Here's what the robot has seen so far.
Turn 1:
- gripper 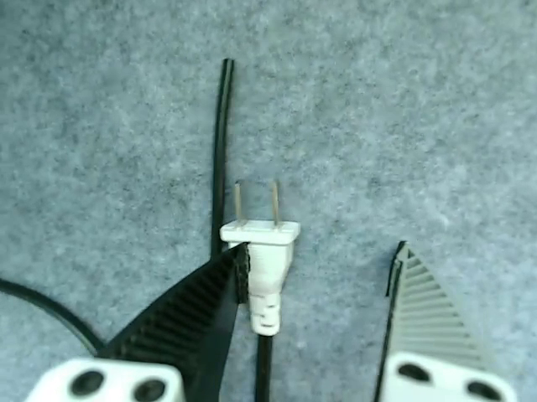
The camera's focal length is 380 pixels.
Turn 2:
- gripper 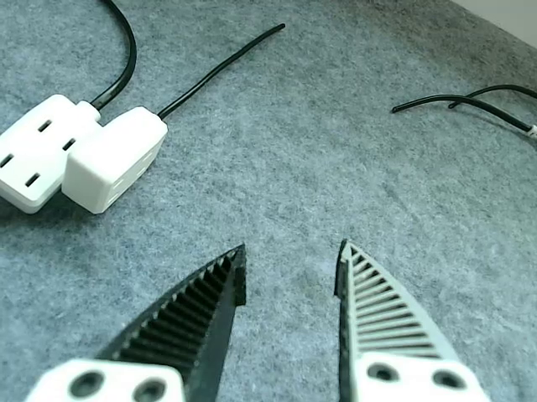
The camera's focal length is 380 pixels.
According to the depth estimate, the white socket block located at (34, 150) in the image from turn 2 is 15.8 centimeters from the camera.
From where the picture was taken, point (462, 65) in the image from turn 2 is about 32.5 centimeters away.
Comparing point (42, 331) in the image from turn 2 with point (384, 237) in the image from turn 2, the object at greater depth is point (384, 237) in the image from turn 2.
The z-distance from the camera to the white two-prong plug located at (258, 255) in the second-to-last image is 10.4 centimeters.
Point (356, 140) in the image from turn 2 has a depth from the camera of 24.9 centimeters.
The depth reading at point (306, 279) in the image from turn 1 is 10.9 centimeters.
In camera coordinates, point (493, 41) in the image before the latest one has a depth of 9.2 centimeters.
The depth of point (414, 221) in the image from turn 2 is 23.6 centimeters.
